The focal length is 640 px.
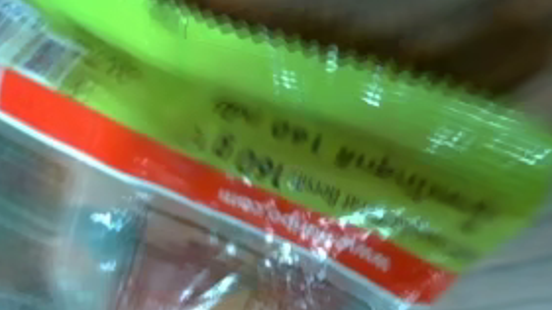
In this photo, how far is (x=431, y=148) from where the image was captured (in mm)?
114

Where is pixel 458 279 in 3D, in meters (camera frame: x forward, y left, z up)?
(0.135, -0.040, -0.027)

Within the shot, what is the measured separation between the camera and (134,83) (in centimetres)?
13.0

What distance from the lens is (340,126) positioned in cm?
11.6

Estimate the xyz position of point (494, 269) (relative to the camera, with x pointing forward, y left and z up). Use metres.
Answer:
(0.131, -0.046, -0.024)

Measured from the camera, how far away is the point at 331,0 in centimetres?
12.2

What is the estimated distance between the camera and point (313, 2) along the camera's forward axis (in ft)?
0.41

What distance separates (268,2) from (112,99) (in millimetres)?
36

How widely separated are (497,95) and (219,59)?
5.3 centimetres

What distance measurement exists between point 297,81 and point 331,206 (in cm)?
2.4

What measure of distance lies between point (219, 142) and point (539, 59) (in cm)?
6.0

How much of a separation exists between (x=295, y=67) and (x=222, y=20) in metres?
0.02

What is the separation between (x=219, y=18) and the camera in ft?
0.43

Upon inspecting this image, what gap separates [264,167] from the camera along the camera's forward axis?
121 millimetres

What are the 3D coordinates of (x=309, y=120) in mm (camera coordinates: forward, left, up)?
(118, -6, 6)

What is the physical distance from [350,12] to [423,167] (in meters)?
0.03

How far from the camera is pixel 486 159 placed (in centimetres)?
11.4

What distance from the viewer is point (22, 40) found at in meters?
0.14
